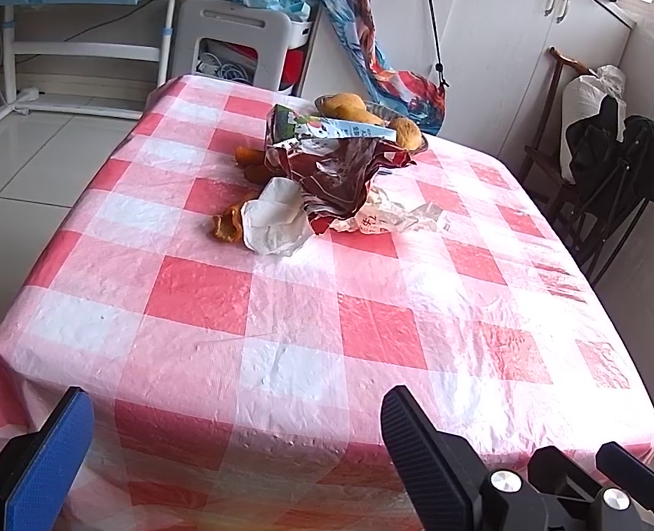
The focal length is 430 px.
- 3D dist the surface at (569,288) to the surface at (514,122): 124.7 centimetres
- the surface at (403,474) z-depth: 10.1 centimetres
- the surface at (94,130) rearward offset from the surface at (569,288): 78.9 centimetres
